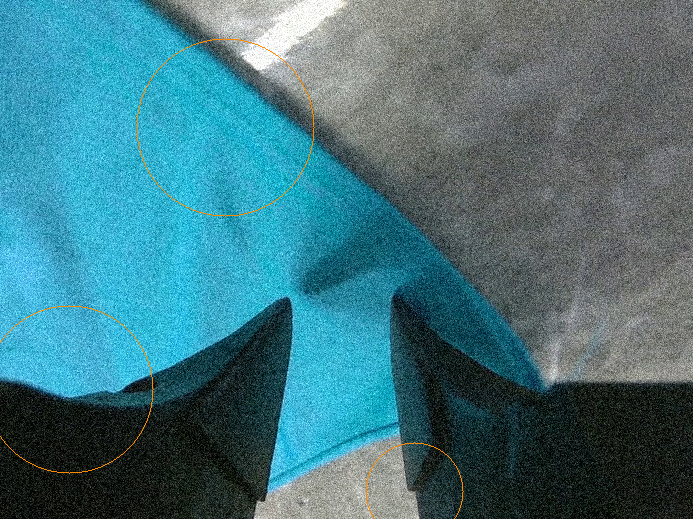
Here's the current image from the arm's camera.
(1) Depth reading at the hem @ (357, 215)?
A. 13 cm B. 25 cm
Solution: A.
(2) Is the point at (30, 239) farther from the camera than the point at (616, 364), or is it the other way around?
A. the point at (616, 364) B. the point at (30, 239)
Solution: B.
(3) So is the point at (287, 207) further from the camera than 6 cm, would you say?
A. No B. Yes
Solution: B.
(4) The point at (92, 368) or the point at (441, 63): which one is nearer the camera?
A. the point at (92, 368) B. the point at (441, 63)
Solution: B.
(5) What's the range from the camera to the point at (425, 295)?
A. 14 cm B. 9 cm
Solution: A.
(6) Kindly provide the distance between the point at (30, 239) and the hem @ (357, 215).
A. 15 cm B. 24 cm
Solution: A.
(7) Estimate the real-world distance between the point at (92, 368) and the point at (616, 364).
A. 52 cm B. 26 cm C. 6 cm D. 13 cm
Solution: B.
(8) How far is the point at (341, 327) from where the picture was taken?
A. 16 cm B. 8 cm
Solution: A.
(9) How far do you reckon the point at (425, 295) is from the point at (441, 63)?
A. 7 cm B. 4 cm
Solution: A.
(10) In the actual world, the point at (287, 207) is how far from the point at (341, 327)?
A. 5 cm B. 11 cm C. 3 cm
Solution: A.
